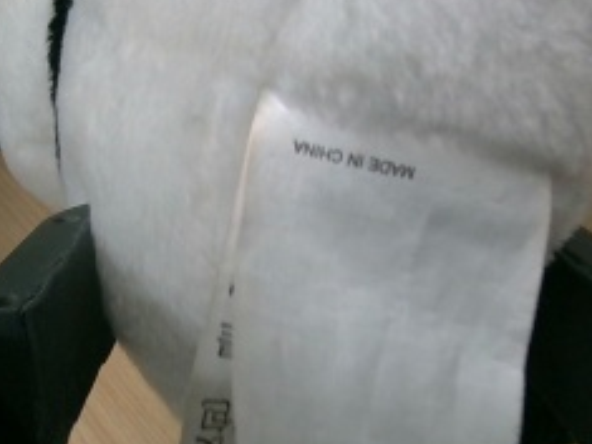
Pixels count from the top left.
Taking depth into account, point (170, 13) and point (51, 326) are 4.8 centimetres apart.
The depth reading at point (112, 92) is 9.3 centimetres.
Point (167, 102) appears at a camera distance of 8.4 centimetres.
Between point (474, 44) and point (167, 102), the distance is 4.9 centimetres.
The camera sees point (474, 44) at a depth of 5.3 centimetres.
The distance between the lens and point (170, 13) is 8.0 centimetres.
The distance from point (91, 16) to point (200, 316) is 5.9 centimetres.
